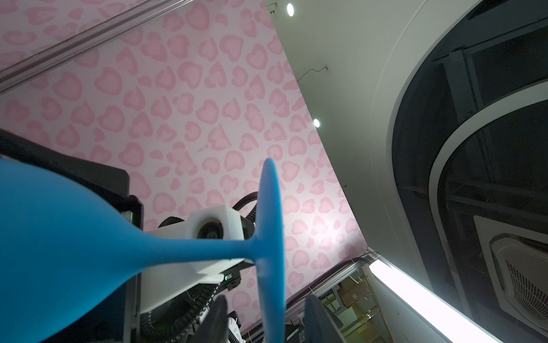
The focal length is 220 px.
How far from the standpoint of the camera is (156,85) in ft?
2.194

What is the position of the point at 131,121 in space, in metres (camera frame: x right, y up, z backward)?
(-0.431, 0.141, -0.664)

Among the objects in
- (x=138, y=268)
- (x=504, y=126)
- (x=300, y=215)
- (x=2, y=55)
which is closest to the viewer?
(x=138, y=268)

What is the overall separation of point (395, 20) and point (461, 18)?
395 mm

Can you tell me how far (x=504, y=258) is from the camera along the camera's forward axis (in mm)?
1957

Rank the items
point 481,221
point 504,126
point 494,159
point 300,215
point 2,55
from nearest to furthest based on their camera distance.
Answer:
point 2,55 → point 300,215 → point 504,126 → point 494,159 → point 481,221

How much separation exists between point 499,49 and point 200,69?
2.032 m

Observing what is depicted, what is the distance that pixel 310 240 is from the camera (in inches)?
34.15

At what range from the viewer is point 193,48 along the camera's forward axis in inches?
26.85

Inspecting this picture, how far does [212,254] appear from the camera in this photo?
0.097m

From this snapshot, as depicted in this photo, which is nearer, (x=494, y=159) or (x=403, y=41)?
(x=403, y=41)

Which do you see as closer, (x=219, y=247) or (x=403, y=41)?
(x=219, y=247)

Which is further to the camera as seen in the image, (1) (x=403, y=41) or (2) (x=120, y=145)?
(1) (x=403, y=41)

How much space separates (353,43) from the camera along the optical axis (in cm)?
202.3

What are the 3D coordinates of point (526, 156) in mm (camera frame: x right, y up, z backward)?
(1763, 92, -1650)

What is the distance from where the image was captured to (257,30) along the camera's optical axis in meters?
0.726

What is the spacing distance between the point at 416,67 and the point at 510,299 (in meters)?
2.124

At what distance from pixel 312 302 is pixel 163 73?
0.751 metres

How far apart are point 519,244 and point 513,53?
1309 mm

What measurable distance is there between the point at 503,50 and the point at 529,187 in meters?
0.925

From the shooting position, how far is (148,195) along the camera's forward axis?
0.703m

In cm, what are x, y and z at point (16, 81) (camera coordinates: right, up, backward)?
(-66.8, 21.7, -55.6)

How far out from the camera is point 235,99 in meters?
0.738
